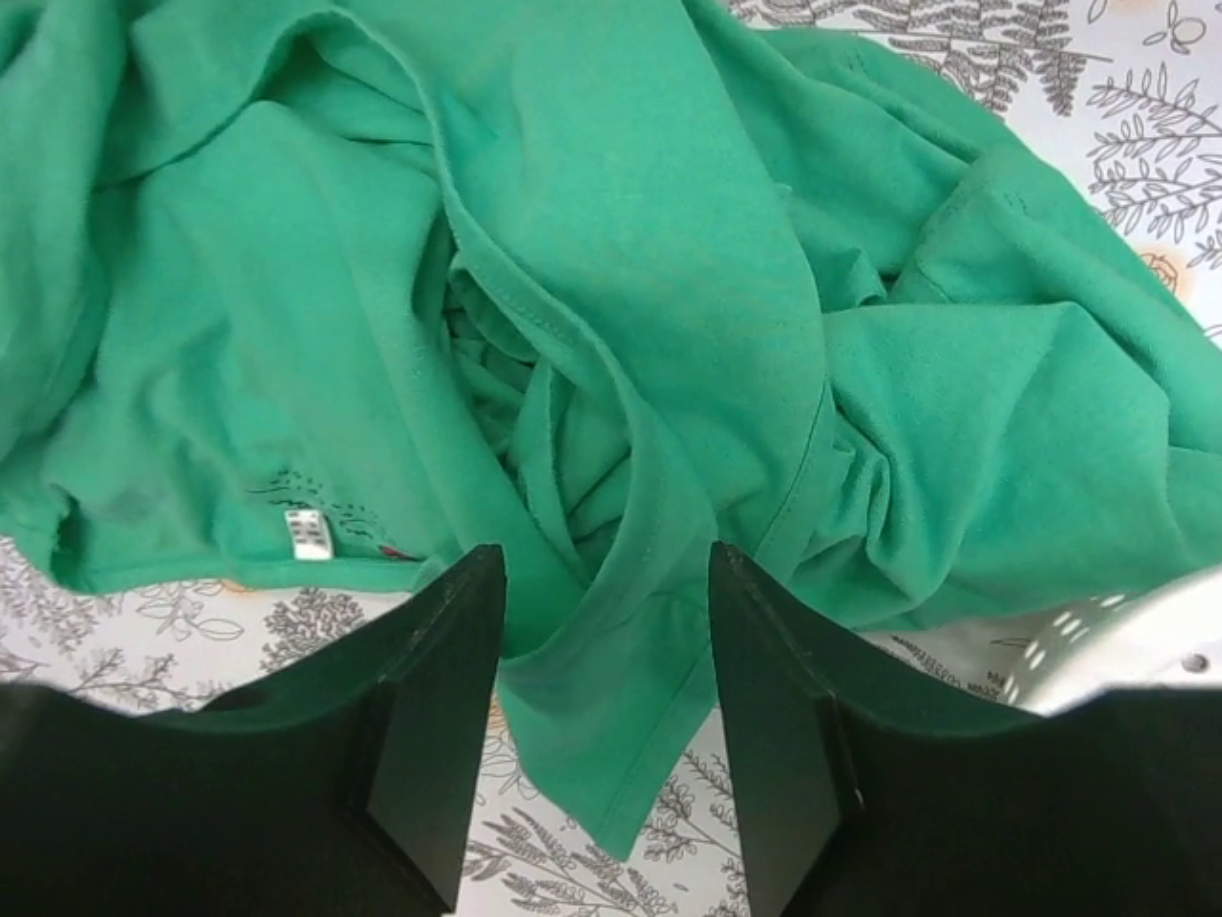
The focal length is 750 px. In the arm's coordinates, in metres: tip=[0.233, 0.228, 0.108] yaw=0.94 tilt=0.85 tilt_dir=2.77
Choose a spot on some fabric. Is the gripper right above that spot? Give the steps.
Fabric: pixel (625, 285)
Spot straight below the gripper: (604, 563)
Error right in the image ≈ 0.001 m
Error up in the image ≈ 0.056 m
Image right, in the arm's axes = (cos(yaw), sin(yaw)) = (cos(0.94), sin(0.94)) = (0.590, 0.808)
Image up, in the arm's axes = (-sin(yaw), cos(yaw)) = (-0.808, 0.590)
Move = error right * image right + error up * image up = 0.001 * (0.590, 0.808) + 0.056 * (-0.808, 0.590) = (-0.045, 0.034) m
Target = tip + move = (0.233, 0.228) + (-0.045, 0.034) = (0.188, 0.262) m
Length of the move = sqrt((-0.045)^2 + 0.034^2) = 0.056 m
Lined up (within 0.02 m)? 0.056 >= 0.02, so no
